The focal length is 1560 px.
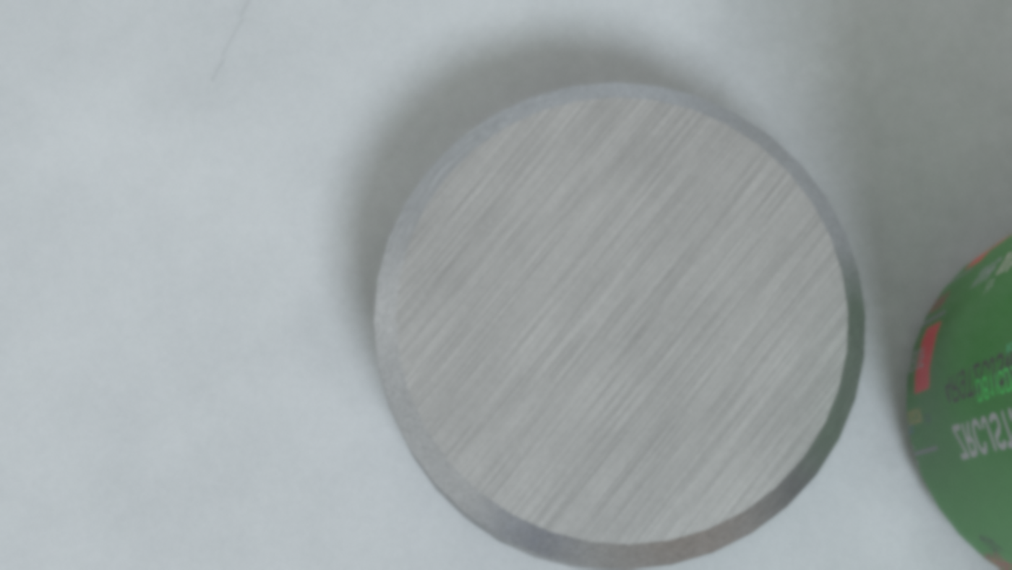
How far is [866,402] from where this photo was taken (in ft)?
0.981

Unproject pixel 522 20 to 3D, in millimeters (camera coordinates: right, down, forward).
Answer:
(3, -53, 312)

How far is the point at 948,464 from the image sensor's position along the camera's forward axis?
0.896 feet

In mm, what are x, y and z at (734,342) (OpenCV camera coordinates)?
(39, 10, 265)

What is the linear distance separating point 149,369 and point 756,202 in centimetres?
11.8

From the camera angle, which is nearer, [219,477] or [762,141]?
[762,141]

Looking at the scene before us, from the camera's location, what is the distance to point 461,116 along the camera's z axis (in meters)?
0.308

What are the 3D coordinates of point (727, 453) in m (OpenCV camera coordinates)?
(0.037, 0.028, 0.262)

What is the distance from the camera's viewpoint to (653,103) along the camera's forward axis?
273 mm

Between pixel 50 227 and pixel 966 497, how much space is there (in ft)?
0.582

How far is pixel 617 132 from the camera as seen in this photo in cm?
27.2

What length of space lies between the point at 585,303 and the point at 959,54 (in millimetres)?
103

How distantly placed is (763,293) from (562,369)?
37 mm

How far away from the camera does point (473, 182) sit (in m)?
0.269

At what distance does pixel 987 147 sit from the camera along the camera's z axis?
0.309 metres

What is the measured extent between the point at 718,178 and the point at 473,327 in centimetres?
5.0

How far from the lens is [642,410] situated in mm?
263

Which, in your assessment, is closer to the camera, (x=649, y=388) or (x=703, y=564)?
(x=649, y=388)

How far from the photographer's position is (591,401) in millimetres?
263

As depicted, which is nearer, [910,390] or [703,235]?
[703,235]

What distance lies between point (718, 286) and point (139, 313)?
0.112m
